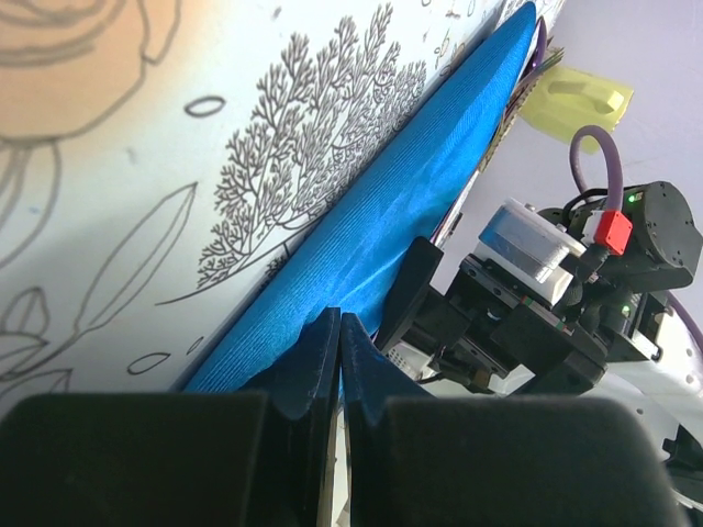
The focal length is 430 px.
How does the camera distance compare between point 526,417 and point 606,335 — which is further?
point 606,335

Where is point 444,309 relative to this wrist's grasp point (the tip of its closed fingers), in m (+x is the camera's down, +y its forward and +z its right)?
(0.013, 0.173, 0.077)

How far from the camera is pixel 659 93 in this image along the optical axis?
1.903 feet

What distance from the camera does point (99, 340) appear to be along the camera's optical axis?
1.97 inches

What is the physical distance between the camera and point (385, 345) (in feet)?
1.007

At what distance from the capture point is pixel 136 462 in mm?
30

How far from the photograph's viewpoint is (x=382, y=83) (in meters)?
0.092

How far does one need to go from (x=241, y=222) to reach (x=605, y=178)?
738 millimetres

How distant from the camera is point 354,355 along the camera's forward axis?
99 millimetres

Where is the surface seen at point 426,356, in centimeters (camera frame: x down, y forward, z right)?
(12.1, 58.8, 11.4)

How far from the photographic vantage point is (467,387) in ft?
1.837

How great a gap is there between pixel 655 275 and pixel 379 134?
262 mm

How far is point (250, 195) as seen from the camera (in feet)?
0.215

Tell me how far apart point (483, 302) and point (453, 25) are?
218 millimetres

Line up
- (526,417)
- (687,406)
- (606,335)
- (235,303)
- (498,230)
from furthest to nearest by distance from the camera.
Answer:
(687,406)
(606,335)
(498,230)
(235,303)
(526,417)

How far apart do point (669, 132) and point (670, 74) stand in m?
0.077

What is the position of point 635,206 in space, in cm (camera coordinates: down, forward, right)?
(-3.7, 25.9, 17.8)

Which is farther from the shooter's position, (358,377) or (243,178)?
(358,377)

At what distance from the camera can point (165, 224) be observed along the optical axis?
0.051 m

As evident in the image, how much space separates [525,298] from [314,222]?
212mm

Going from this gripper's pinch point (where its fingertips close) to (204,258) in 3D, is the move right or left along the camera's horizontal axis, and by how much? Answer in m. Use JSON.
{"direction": "left", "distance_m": 0.019}

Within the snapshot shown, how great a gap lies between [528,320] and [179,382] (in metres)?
0.242

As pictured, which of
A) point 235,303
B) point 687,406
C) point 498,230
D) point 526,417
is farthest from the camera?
point 687,406

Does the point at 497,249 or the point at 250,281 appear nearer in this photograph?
the point at 250,281

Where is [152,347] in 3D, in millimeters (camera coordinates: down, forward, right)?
(11, 61, -27)

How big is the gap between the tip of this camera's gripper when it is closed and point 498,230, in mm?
125

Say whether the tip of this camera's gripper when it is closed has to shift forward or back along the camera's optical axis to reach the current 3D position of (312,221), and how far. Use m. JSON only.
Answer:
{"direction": "back", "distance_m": 0.054}
